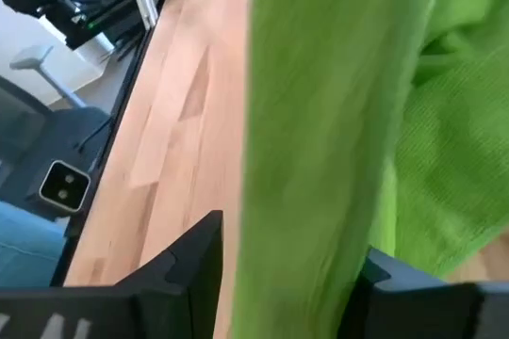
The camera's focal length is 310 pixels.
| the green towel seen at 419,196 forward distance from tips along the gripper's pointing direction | 0.042 m |
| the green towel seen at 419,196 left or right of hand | right |
